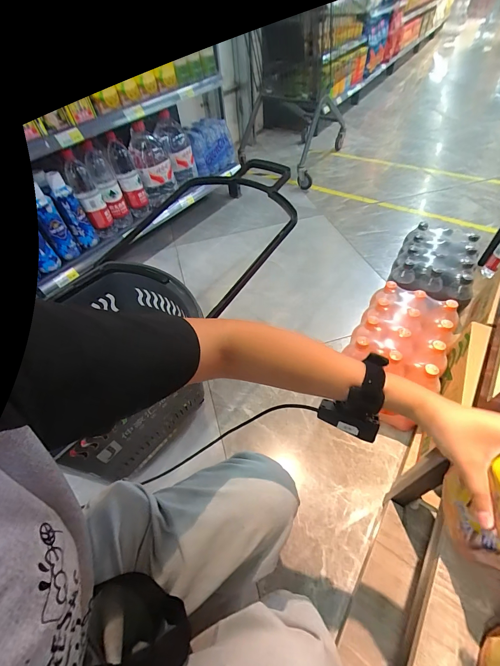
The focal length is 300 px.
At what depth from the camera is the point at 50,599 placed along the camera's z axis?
0.623ft

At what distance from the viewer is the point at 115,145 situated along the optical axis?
3.893ft

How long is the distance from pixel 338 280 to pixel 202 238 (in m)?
0.809

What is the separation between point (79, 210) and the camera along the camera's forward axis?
3.798 ft

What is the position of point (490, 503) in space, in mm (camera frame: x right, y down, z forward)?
(217, 154, 272)

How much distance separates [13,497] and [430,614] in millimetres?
407

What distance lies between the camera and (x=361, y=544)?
27.59 inches

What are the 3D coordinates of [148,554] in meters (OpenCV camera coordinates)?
(-0.131, 0.285, 0.387)

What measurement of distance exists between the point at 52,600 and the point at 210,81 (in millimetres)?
1834

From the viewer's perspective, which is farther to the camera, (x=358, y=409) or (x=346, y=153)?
(x=346, y=153)

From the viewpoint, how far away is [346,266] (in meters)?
1.390

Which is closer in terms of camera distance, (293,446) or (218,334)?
(218,334)

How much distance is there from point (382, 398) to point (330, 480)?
1.902ft

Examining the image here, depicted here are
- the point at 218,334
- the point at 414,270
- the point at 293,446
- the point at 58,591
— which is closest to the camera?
the point at 58,591

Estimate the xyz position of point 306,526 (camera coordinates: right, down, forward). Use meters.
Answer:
(0.135, 0.465, 0.725)

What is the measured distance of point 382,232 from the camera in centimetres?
155.5

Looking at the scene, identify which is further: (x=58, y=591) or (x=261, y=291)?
(x=261, y=291)

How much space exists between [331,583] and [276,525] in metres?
0.424

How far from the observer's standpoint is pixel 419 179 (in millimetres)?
1978

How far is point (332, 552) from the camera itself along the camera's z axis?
0.691 meters

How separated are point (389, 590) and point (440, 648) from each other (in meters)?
0.361

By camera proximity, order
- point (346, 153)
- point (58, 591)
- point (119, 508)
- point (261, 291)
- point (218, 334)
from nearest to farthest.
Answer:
point (58, 591), point (218, 334), point (119, 508), point (261, 291), point (346, 153)

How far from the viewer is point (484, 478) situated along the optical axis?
0.918ft
